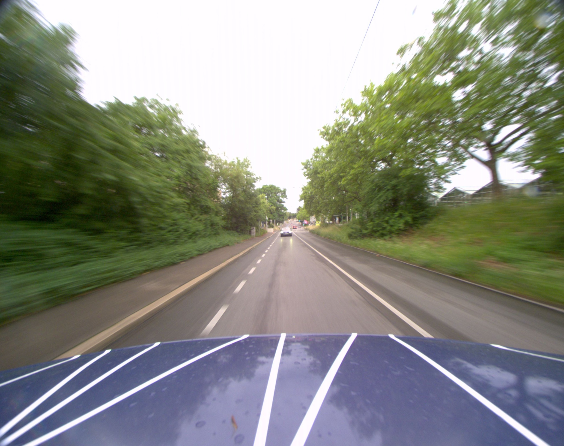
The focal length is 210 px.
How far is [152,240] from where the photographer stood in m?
8.08

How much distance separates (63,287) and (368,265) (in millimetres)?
9411

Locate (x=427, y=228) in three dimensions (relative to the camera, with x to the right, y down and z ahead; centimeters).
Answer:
(840, 34, 1204)

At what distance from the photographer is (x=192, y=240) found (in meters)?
11.3

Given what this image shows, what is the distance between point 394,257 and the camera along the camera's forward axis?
411 inches

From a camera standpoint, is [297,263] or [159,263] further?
[297,263]

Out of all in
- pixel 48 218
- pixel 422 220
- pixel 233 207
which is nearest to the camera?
pixel 48 218

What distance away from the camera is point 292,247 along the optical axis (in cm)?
1592

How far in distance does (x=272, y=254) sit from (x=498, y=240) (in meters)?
10.1

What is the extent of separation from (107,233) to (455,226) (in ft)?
48.5

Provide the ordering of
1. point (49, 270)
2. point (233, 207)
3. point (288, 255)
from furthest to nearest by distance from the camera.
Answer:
point (233, 207) → point (288, 255) → point (49, 270)

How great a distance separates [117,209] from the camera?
6104 millimetres

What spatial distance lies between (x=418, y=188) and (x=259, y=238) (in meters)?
17.5

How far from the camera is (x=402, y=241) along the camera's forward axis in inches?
506

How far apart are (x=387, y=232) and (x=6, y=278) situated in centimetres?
1600

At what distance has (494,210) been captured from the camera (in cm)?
961

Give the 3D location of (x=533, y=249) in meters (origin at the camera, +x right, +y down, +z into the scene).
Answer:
(7.56, 0.81, 6.23)

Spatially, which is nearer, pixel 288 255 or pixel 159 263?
pixel 159 263

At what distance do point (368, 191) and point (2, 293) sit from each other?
52.5ft

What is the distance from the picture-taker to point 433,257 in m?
8.15

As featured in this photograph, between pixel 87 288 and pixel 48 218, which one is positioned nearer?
pixel 87 288

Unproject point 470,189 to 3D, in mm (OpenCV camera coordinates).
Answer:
(30044, -5312, 33254)

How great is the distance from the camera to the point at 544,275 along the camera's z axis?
5180 mm
